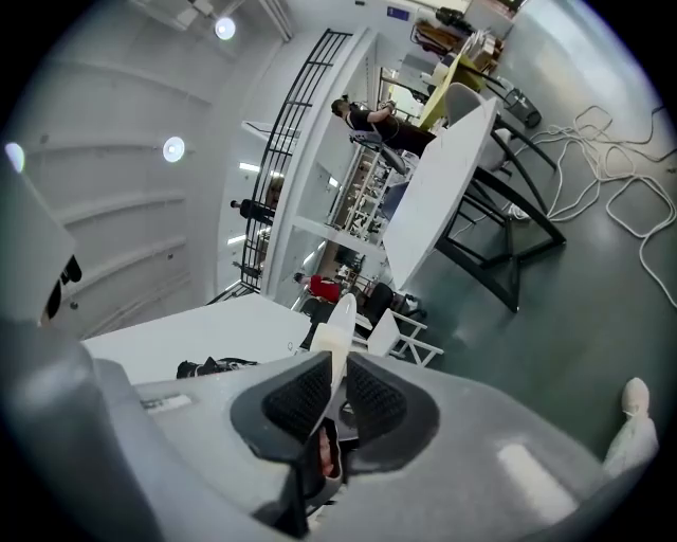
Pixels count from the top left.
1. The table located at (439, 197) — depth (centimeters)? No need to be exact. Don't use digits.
forty-three centimetres
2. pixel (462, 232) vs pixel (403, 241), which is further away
pixel (462, 232)
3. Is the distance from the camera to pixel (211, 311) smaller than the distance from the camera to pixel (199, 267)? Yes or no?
yes
